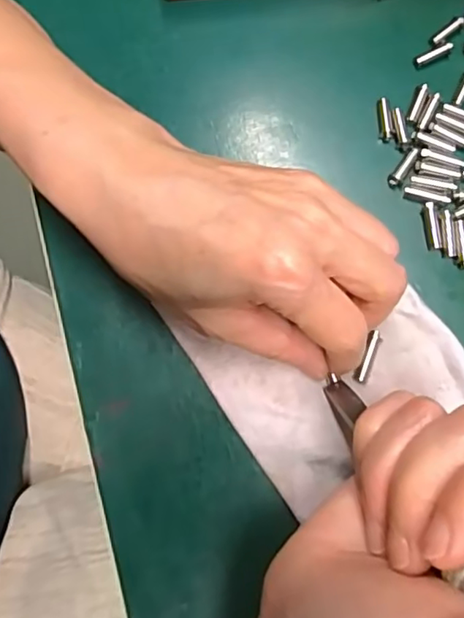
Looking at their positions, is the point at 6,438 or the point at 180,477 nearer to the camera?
the point at 180,477

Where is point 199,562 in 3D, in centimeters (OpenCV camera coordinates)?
(-0.8, 8.8, 23.8)

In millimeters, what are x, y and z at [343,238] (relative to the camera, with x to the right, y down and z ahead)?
(38, -25, 186)

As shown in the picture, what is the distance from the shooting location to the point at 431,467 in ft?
0.519

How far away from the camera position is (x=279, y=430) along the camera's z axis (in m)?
0.237

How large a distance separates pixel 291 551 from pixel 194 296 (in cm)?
8.3

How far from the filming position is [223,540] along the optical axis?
23.8cm

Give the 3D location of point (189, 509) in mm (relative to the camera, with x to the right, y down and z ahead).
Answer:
(-13, 71, 240)

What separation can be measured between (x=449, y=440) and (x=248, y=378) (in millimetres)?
99

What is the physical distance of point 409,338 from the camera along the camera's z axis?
0.235 meters

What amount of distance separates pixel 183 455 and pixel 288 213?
0.110 meters

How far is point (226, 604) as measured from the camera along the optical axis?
0.237 m

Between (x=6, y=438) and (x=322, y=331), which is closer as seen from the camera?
(x=322, y=331)

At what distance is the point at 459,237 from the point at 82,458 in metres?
0.277

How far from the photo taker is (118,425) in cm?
24.6

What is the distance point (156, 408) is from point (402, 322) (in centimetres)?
10.5

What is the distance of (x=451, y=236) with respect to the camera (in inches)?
9.31

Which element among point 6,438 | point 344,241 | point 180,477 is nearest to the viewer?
point 344,241

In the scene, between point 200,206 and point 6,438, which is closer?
point 200,206

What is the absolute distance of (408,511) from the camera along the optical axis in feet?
0.524

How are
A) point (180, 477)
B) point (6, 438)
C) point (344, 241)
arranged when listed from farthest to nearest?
1. point (6, 438)
2. point (180, 477)
3. point (344, 241)

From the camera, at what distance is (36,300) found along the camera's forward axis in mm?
443

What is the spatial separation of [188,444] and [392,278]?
0.345 feet
